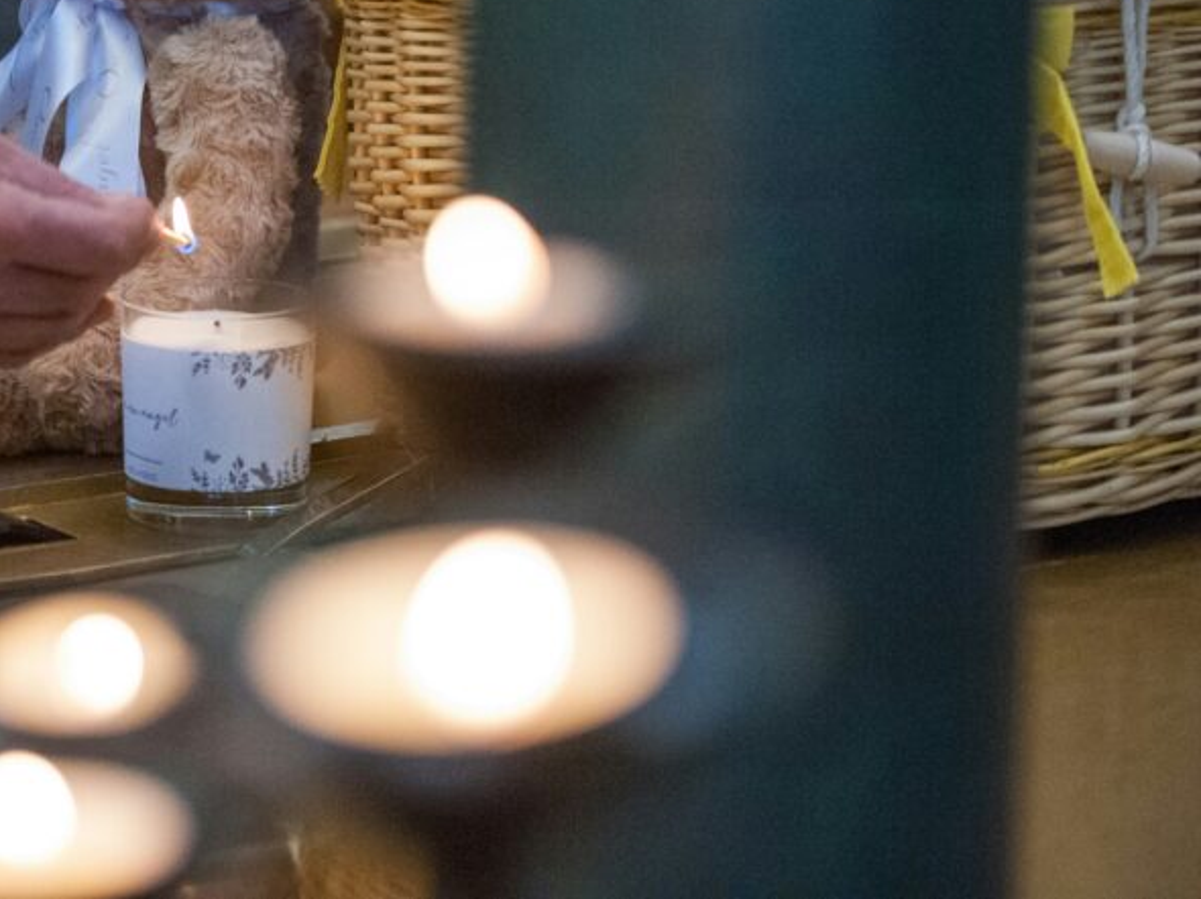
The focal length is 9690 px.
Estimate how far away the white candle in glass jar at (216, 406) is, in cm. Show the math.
Opposite edges: (216, 311), (216, 504)
Actual span: about 6.2 cm
Span in the image = 504 - 311 = 193 px
Distance = focal length * actual span / span in the image = 9690 * 6.2 / 193 = 311.3 cm
